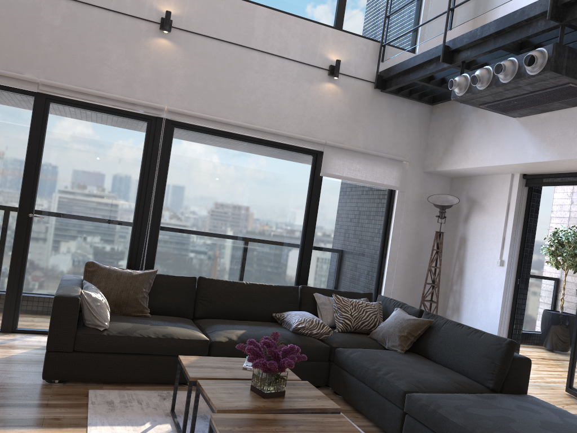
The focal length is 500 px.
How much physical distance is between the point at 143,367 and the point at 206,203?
186 centimetres

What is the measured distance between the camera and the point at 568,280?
25.4ft

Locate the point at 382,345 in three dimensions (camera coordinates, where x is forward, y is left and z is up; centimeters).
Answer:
(413, -78, -100)

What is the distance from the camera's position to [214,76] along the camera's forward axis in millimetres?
4708

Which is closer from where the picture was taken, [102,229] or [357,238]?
[102,229]

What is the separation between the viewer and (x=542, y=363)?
249 inches

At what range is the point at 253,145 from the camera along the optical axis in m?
4.96

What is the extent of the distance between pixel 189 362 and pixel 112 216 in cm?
208

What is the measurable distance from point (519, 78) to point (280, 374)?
2.62 meters

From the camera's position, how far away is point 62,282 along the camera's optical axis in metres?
3.67

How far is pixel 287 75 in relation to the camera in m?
4.97

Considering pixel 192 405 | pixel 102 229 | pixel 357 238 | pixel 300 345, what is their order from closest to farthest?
pixel 192 405 → pixel 300 345 → pixel 102 229 → pixel 357 238

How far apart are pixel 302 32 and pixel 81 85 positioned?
217cm

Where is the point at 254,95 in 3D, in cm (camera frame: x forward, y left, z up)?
(485, 33, 125)

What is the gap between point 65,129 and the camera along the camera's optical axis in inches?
171

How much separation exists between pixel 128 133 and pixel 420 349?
10.3 ft

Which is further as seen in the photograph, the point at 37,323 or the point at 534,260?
the point at 534,260

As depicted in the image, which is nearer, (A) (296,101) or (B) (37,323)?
(B) (37,323)

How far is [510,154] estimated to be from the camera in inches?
175

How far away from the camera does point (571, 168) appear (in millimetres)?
4239

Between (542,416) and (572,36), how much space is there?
2.62 m

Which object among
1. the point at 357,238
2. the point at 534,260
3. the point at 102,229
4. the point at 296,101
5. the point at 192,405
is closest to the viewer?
the point at 192,405

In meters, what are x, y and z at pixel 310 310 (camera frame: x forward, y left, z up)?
(4.59, -0.20, -0.80)
